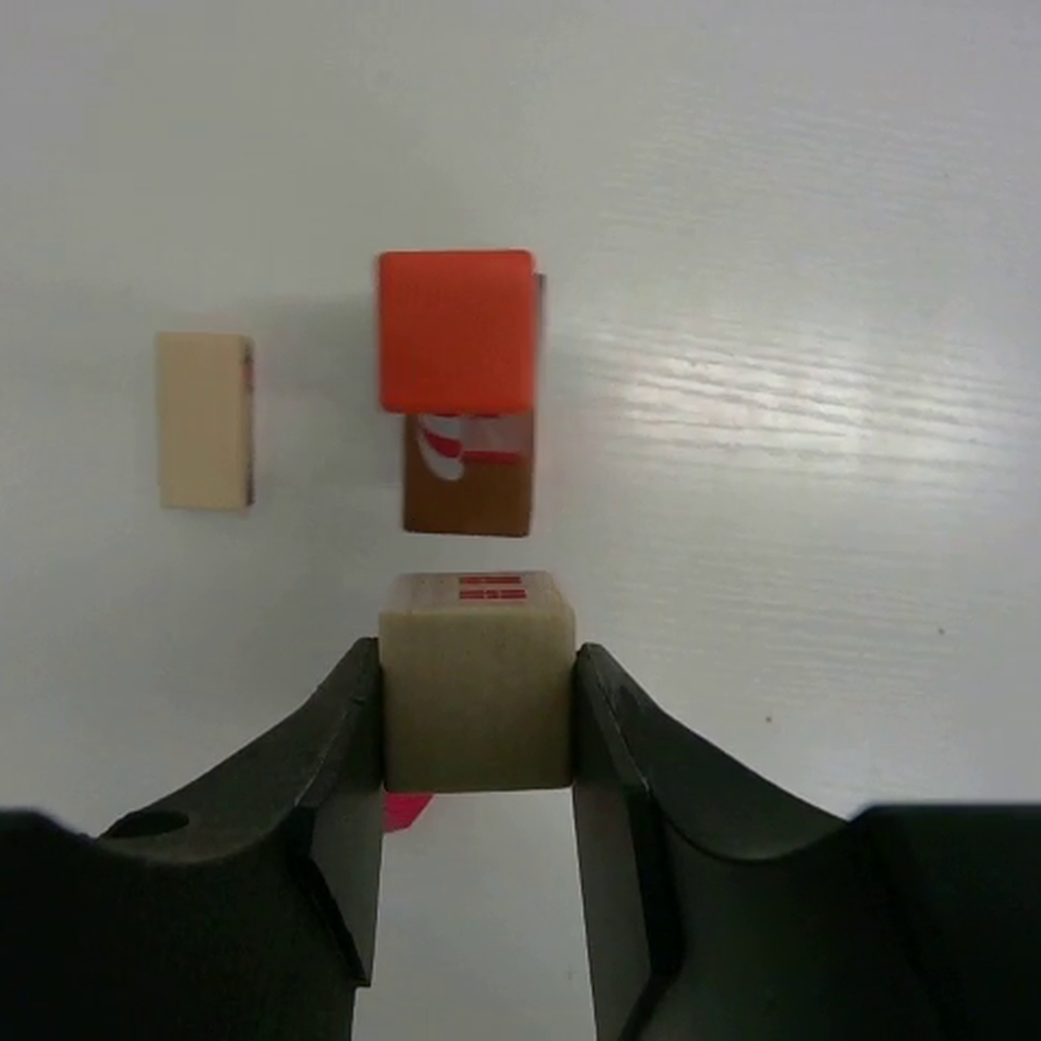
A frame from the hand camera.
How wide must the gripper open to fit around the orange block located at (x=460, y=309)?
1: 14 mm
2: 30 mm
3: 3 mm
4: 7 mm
2
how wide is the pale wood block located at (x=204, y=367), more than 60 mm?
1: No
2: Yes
1
